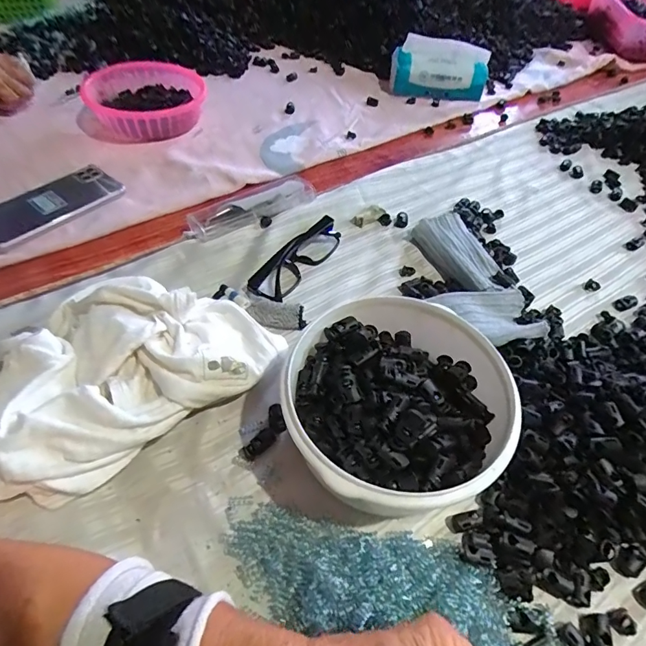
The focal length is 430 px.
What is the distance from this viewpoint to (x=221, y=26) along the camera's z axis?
95.5 centimetres

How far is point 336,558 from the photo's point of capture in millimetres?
282

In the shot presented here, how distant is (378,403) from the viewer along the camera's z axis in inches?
11.61

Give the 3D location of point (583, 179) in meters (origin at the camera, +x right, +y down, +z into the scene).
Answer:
(0.374, -0.206, 0.615)

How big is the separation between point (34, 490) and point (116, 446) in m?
0.058

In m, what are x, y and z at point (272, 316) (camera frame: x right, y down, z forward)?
(-0.050, -0.006, 0.418)

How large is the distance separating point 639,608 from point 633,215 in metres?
0.479

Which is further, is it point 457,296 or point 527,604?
point 457,296

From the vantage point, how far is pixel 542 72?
0.884m

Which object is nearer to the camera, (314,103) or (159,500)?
(159,500)

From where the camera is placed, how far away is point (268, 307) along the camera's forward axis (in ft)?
1.390

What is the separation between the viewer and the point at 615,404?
323 mm

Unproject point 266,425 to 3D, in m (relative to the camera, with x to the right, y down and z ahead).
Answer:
(-0.047, 0.085, 0.357)

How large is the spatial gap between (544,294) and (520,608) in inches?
12.20

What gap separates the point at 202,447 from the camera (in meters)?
0.343

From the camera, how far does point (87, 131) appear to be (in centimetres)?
66.6

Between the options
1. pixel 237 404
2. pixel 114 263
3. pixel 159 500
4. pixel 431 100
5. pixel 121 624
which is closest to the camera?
pixel 121 624

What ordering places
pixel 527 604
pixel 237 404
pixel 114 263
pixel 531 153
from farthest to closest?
pixel 531 153, pixel 114 263, pixel 237 404, pixel 527 604

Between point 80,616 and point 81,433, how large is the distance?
4.80 inches

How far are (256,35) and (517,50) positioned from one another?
63.1 cm

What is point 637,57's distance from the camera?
95.0cm

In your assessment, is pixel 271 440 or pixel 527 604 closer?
pixel 527 604

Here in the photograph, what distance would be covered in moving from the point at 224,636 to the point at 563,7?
1392 mm
